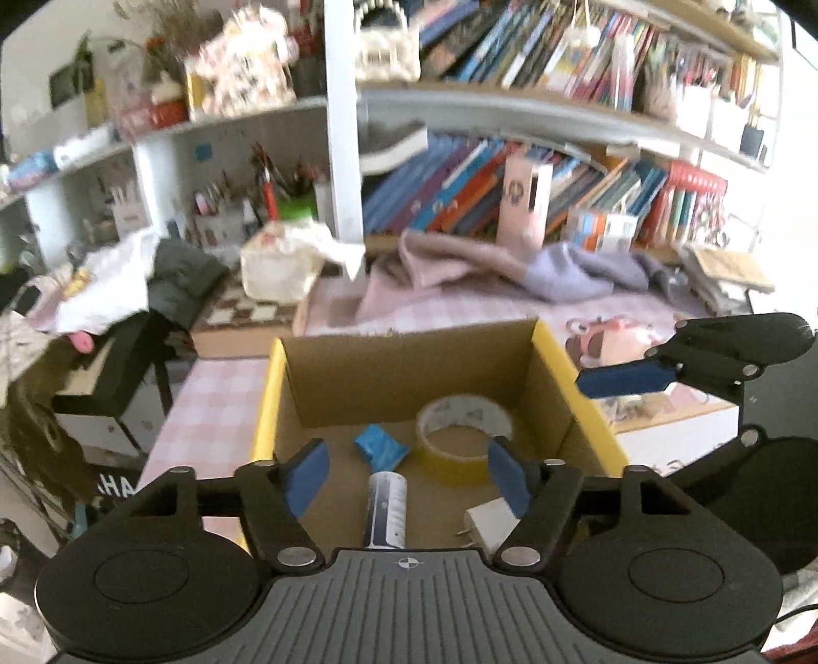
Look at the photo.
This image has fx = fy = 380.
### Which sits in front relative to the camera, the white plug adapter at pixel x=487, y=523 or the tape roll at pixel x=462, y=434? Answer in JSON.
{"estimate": "white plug adapter"}

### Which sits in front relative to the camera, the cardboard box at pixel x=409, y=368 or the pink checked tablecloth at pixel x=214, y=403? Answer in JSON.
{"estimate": "cardboard box"}

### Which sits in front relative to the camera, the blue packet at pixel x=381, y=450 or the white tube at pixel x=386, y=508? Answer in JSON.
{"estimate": "white tube"}

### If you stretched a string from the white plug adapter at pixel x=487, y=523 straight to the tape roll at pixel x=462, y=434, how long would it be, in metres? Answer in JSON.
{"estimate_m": 0.109}

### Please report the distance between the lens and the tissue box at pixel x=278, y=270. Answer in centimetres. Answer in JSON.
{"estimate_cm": 45.1}

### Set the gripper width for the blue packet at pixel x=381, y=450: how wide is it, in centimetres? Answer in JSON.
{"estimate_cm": 4.6}

